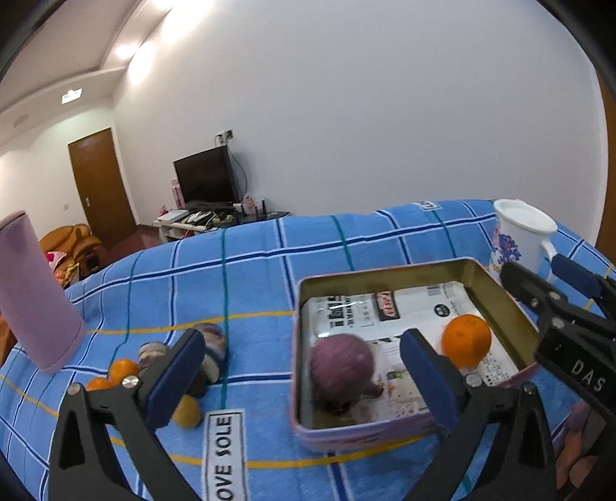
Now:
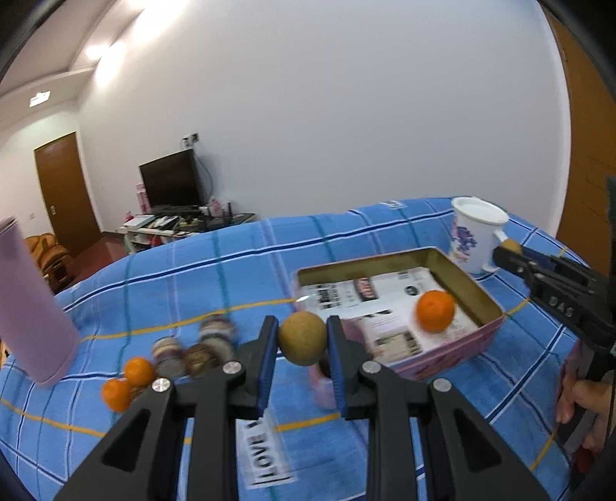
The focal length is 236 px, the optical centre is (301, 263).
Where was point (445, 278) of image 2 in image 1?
[482, 297]
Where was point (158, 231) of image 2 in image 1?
[191, 227]
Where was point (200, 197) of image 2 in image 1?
[234, 193]
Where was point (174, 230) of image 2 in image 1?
[207, 226]
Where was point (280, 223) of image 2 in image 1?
[295, 222]
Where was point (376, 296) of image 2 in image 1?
[398, 314]
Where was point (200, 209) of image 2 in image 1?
[234, 206]
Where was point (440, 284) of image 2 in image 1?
[476, 305]
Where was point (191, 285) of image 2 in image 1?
[192, 287]
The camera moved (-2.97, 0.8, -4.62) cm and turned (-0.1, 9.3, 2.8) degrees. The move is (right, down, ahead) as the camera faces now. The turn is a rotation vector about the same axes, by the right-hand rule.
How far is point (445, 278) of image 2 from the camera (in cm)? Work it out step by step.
In image 1: (482, 297)
Lens distortion: too large to triangulate
Depth by eye ~ 27.5 cm
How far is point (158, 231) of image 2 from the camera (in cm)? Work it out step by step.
In image 1: (191, 227)
Lens distortion: too large to triangulate
Depth by eye ~ 157.6 cm
